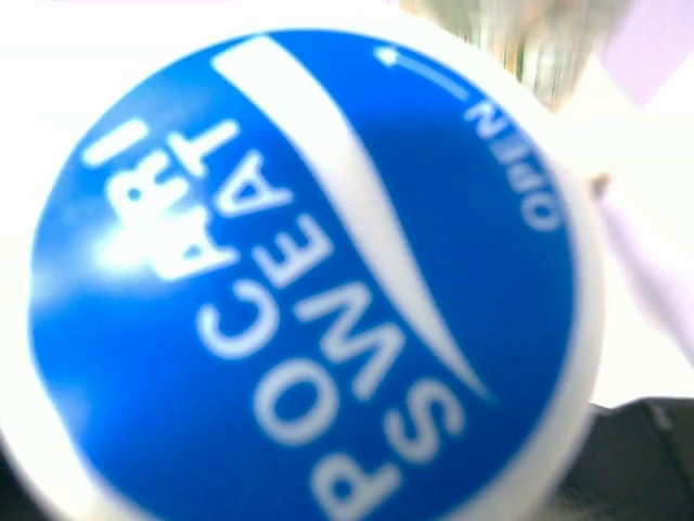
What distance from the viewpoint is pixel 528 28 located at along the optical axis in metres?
0.247

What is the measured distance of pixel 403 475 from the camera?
0.030 meters

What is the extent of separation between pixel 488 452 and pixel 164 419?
0.024 metres

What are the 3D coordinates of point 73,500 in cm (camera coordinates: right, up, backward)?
(-1.8, -1.6, -2.9)

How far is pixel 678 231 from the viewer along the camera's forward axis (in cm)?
65.5

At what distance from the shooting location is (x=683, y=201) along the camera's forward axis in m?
0.641

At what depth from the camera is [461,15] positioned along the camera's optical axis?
0.220 meters

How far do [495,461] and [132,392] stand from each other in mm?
28

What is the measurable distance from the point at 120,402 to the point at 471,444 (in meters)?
0.027

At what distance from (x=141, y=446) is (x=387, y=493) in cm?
1.8

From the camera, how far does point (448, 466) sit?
30 millimetres

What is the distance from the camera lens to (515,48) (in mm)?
258

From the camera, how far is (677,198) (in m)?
0.650

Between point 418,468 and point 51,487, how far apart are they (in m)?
0.026

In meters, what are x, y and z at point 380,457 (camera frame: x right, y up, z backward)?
(0.002, -0.014, -0.030)

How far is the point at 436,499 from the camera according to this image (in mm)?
29

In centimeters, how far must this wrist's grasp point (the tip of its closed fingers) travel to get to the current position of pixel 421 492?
12.1

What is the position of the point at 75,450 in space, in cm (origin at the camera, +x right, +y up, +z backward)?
(-2.0, -1.4, -3.1)
